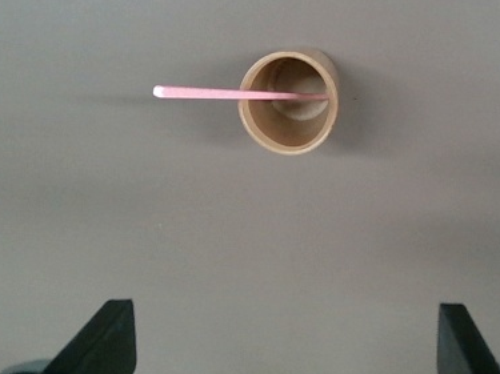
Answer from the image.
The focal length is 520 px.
If a sheet were pulled sideways across the picture so it covered the thin pink chopstick at 164,92 before the wooden cup at 291,128, which side would it come from, left or right?
Left.
Moving from the wooden cup at 291,128 to the thin pink chopstick at 164,92, does the horizontal pixel coordinate increase?
No.
